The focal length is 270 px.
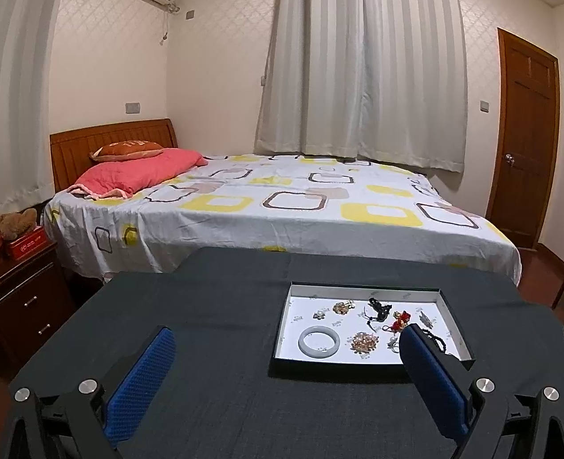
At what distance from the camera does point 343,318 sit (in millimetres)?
488

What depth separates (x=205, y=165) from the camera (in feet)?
6.051

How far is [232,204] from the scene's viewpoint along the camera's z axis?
962 mm

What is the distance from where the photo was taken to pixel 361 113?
1.901m

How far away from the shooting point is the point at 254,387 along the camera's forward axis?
348 millimetres

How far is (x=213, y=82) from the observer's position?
6.771ft

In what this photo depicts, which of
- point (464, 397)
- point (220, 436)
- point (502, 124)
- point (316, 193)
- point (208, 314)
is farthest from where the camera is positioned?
point (502, 124)

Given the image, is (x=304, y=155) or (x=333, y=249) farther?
(x=304, y=155)

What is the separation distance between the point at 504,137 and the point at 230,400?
8.635 ft

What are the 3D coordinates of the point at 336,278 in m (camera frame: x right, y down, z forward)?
(0.134, 0.118, 0.653)

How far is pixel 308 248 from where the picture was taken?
79.9 cm

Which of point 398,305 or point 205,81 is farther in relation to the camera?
point 205,81

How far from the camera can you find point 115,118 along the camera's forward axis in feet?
5.288

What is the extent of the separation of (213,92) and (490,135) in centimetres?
239.8

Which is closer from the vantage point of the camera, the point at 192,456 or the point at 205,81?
the point at 192,456

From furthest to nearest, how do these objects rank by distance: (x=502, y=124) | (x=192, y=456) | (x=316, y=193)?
(x=502, y=124), (x=316, y=193), (x=192, y=456)

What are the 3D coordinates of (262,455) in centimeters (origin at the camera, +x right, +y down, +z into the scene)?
(-2.5, 26.8, 24.5)

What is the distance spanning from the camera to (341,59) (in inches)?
69.45

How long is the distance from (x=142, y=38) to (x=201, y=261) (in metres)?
2.113

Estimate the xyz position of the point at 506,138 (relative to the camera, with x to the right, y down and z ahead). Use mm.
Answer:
(1928, -841, 1683)

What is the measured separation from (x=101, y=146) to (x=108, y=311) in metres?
1.442

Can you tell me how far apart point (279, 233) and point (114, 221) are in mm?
663

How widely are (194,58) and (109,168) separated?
1.414m
